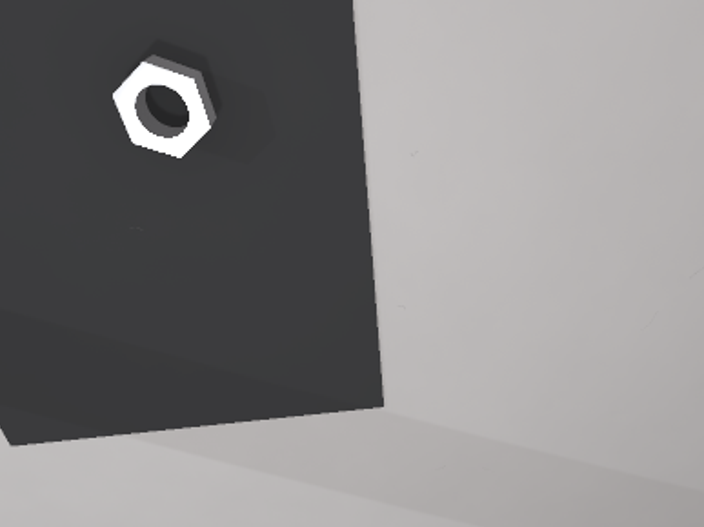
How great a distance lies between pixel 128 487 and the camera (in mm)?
447

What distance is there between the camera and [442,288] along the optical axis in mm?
381

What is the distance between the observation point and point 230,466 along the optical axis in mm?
442

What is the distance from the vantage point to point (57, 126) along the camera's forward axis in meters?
0.332

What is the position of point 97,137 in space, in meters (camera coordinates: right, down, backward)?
(-0.128, -0.062, -0.335)

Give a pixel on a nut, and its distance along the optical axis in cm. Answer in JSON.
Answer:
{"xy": [148, 122], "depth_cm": 32.1}

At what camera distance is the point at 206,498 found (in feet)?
1.496

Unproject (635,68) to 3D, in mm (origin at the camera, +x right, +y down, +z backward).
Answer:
(155, -105, -326)

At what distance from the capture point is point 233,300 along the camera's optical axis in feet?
1.244

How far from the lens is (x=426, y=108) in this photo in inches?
13.12

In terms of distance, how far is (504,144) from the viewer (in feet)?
1.123
